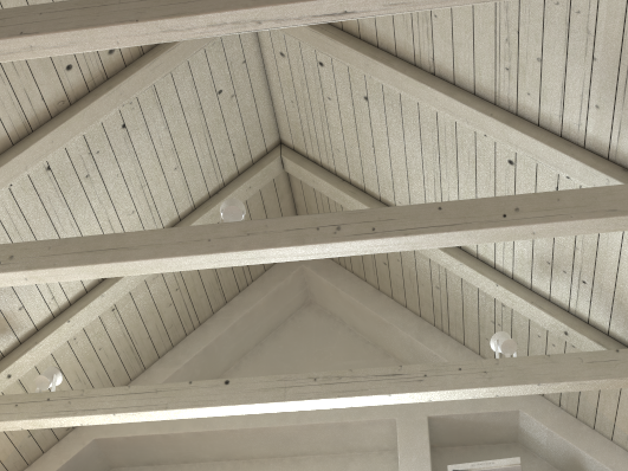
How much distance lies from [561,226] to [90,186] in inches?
52.9

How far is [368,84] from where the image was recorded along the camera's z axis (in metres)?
2.81

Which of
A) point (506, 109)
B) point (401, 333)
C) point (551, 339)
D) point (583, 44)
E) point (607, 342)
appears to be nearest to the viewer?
point (583, 44)

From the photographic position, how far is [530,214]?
2173mm

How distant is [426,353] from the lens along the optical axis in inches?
133

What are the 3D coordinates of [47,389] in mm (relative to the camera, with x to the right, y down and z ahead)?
(-821, 475, 3156)

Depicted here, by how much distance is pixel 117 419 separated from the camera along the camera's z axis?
8.97ft

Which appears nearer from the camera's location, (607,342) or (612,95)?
(612,95)

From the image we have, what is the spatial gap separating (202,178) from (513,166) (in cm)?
104

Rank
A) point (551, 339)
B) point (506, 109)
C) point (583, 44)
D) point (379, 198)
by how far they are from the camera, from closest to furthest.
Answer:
point (583, 44) → point (506, 109) → point (551, 339) → point (379, 198)

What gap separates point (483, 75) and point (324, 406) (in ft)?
3.00

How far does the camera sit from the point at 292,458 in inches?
133

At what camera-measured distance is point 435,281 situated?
10.5 feet

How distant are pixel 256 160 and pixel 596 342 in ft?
4.02

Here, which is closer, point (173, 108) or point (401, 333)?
point (173, 108)

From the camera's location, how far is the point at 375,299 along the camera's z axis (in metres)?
3.52

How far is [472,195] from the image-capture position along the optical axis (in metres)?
2.78

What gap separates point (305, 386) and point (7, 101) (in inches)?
40.6

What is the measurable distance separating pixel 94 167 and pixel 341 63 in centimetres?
73

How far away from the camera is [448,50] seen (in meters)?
2.48

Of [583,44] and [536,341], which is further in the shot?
[536,341]

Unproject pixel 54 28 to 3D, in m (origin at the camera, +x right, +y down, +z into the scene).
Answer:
(-0.44, -0.35, 1.80)

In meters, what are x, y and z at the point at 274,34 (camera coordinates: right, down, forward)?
(-0.11, -0.56, 3.00)
